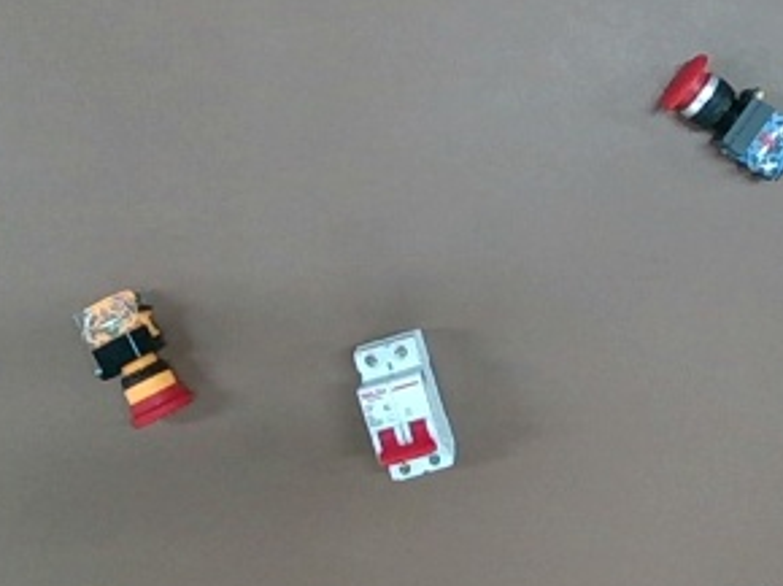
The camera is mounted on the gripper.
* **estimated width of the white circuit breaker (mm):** 41
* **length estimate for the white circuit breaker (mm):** 76
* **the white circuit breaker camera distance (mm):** 563
